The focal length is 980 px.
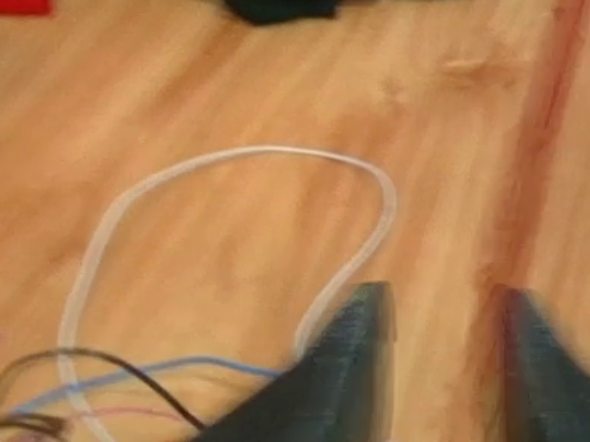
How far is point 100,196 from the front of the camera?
18.22 inches

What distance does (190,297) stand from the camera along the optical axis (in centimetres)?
42.4

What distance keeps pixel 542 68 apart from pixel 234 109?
0.17 m

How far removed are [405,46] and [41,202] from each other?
0.21m

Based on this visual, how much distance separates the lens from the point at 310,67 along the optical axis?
528mm

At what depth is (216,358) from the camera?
0.40m

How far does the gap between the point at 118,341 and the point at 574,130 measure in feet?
0.83

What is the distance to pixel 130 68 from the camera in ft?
1.72

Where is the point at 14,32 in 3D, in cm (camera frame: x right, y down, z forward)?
(-14.6, -10.0, 54.1)

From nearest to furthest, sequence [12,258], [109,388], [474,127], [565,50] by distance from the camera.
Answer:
[109,388] → [12,258] → [474,127] → [565,50]

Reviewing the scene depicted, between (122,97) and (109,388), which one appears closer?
(109,388)

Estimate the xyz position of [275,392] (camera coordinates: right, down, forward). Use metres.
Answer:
(-0.002, 0.017, 0.102)

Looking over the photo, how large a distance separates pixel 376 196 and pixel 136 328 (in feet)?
0.42

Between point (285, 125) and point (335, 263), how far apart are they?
9.2 centimetres

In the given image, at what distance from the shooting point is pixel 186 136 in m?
0.49

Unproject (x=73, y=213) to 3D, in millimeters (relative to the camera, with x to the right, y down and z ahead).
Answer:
(-96, -4, 455)

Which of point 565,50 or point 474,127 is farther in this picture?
point 565,50

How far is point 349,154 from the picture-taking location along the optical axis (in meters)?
0.48

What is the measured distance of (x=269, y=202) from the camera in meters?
0.46

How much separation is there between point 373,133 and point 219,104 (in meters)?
0.08

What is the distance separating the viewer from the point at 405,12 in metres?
0.57

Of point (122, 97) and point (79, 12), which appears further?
point (79, 12)

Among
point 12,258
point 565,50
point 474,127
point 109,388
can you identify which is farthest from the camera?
point 565,50
